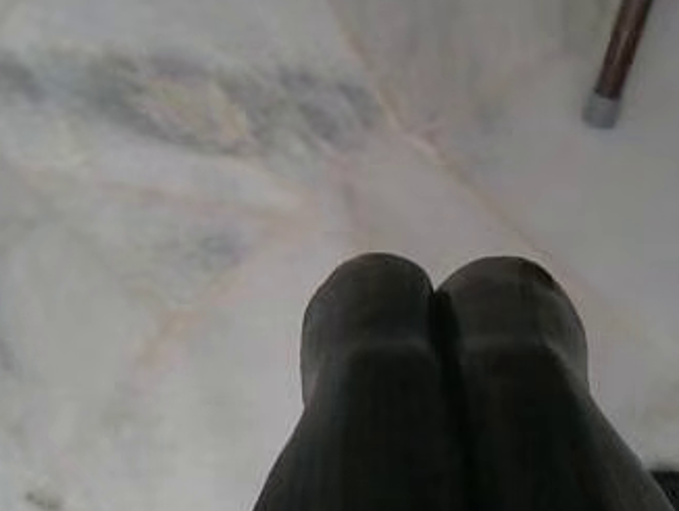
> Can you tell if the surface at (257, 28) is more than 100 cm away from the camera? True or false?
false
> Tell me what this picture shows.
A dark two-fingered gripper points at a pale, veined stone floor, with a thin brown pole with a grey tip at the top right.
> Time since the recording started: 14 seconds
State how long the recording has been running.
14 seconds
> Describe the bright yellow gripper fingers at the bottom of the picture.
The gripper fingers are black, not yellow.
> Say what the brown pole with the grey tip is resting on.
The brown pole is resting on the pale marble floor.
